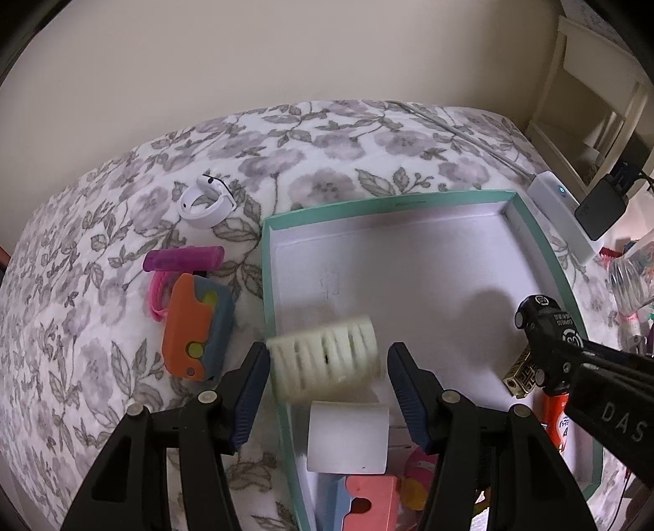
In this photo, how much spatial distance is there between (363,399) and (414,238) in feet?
0.42

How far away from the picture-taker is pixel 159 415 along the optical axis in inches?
2.44

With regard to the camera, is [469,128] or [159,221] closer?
[159,221]

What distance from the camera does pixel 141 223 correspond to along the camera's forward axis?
23.6 centimetres

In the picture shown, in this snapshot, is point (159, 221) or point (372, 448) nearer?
point (372, 448)

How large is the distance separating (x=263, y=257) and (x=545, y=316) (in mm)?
184

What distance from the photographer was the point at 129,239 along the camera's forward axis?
0.23m

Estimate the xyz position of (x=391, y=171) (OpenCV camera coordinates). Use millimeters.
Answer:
(65, -96, 242)

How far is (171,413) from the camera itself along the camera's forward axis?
6.4 centimetres

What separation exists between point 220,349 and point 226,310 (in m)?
0.03

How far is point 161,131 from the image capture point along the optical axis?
1.135 feet

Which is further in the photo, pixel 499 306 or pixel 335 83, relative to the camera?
pixel 335 83

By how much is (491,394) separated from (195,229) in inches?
11.14

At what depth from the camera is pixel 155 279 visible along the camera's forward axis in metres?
0.18

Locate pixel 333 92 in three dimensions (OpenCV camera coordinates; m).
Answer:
(0.011, -0.272, 0.335)

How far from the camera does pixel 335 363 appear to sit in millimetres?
102

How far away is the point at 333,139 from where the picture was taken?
27.5 cm
